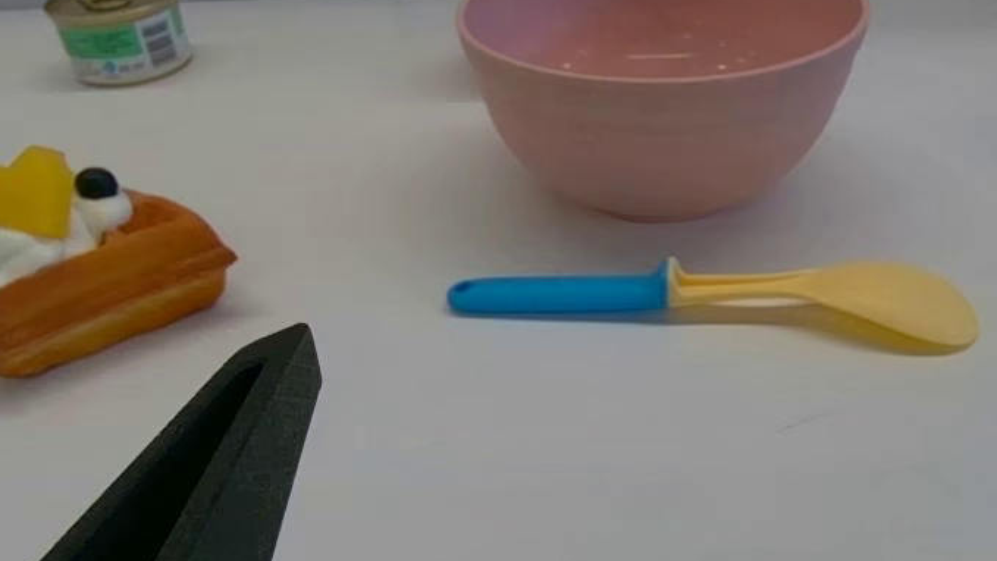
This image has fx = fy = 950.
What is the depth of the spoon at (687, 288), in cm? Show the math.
Physical span ≈ 15.8 cm
Edge pixels: (529, 276), (972, 310)
Span in the image = √((972 − 529)² + (310 − 276)²) = 444 px
Depth = focal length × physical span / span in the image = 950 × 15.8 / 444 = 33.8 cm
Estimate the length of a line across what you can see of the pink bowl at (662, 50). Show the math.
Physical span ≈ 13.6 cm
Edge pixels: (479, 81), (845, 81)
Span in the image = 845 − 479 = 366 px
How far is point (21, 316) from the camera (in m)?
0.320
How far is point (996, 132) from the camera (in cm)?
44.2
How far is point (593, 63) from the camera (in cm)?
45.7
